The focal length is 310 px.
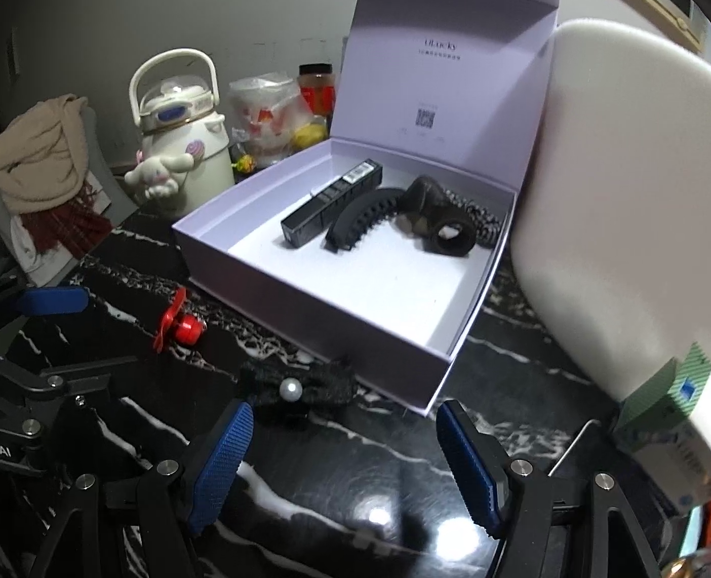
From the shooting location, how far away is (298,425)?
0.169 metres

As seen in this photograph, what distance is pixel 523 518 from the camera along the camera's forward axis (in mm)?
49

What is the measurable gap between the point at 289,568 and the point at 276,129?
18.42 inches

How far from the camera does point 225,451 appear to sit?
83 millimetres

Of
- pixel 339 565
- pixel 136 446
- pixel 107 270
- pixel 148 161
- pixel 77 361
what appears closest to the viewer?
pixel 339 565

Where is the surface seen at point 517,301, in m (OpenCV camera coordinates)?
(0.141, 0.008, 0.247)

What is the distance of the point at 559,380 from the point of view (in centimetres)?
19.1

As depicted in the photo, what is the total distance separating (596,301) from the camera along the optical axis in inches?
7.07

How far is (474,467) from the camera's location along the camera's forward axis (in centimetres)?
7.4

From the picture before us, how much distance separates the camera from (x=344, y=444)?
6.36 inches

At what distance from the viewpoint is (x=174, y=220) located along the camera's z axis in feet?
0.999

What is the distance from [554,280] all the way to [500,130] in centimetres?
15.3

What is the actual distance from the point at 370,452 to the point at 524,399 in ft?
0.366

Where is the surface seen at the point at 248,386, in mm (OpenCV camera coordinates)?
(-59, 53, 158)

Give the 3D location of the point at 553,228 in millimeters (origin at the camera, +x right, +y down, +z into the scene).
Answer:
(161, -53, 215)

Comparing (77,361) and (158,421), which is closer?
(158,421)

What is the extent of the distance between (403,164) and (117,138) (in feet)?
3.392

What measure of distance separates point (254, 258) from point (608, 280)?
28.9cm

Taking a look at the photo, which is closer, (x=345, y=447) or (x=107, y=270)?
(x=345, y=447)

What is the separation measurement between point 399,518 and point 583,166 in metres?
0.262

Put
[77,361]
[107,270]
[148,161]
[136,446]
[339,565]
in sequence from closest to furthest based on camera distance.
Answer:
[339,565], [136,446], [77,361], [148,161], [107,270]

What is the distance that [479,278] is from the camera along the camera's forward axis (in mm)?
257

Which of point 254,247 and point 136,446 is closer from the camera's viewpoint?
point 136,446
